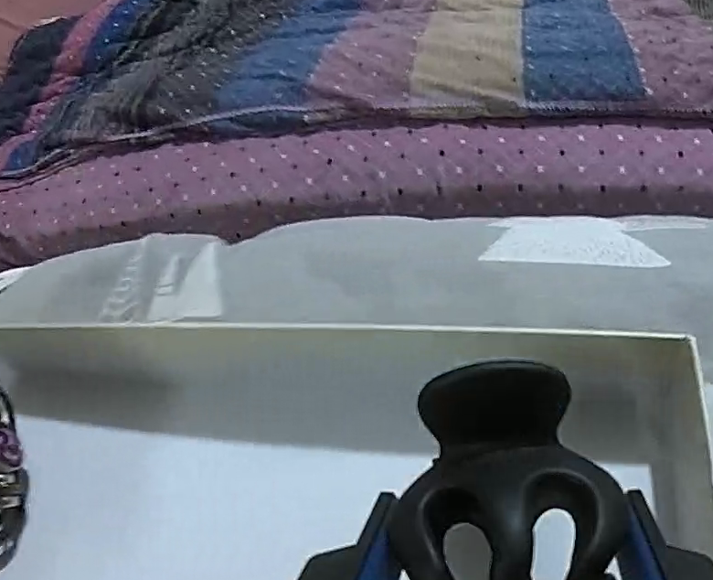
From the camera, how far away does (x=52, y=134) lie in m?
1.048

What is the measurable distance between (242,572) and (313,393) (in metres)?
0.059

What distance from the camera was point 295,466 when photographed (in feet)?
0.564

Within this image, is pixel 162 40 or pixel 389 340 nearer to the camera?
pixel 389 340

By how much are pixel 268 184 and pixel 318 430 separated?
66.8 centimetres

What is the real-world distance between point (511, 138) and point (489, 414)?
667mm

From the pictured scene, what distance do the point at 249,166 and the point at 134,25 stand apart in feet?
2.568

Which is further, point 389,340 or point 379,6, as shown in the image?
point 379,6

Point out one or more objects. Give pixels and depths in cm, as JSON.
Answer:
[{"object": "white box", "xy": [680, 434], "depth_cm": 12.5}]

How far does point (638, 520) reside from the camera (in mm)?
86

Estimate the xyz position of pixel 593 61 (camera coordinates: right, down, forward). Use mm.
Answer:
(314, -334, 702)

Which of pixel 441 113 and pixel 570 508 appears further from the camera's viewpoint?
pixel 441 113

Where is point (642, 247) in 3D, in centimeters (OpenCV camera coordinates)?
(10.8, -1.9, 19.7)

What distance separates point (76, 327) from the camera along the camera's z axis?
0.631 ft

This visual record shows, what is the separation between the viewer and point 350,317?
205mm

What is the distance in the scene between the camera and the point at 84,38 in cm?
122.0

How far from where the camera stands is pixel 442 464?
10.9cm

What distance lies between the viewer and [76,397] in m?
0.210
